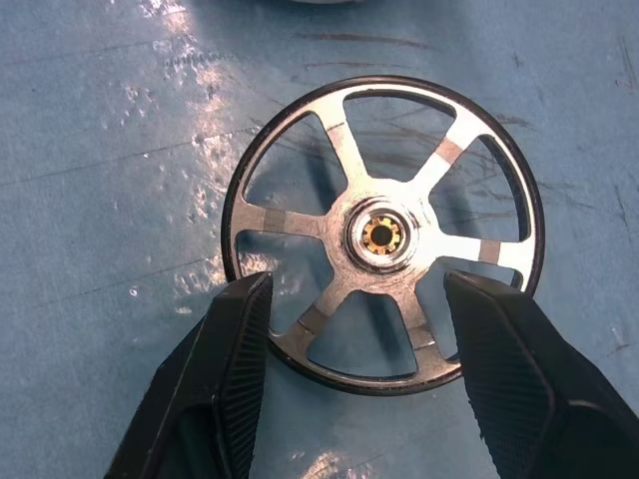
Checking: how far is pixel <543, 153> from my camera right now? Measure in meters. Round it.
0.15 m
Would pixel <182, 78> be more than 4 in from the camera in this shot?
yes
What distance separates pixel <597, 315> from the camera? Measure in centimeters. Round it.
14 cm
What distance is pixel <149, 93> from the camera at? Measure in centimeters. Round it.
12 cm
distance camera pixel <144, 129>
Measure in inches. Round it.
5 in
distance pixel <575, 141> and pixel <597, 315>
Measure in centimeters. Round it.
7 cm
